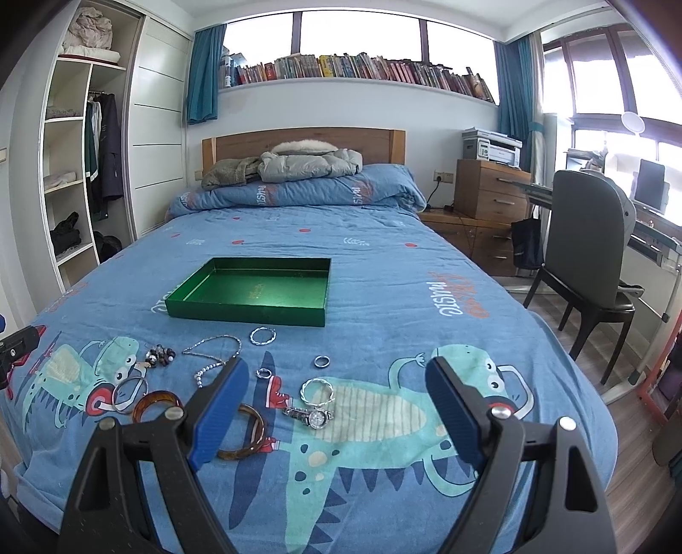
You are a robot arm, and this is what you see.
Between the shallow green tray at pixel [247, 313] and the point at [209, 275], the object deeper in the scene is the point at [209, 275].
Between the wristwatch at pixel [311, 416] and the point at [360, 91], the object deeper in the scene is the point at [360, 91].
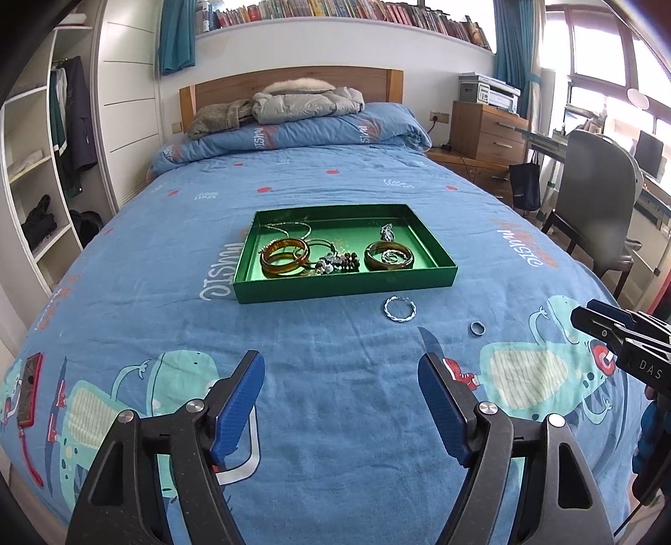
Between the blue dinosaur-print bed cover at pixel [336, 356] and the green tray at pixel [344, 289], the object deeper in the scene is the green tray.
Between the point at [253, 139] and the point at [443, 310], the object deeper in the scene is the point at [253, 139].
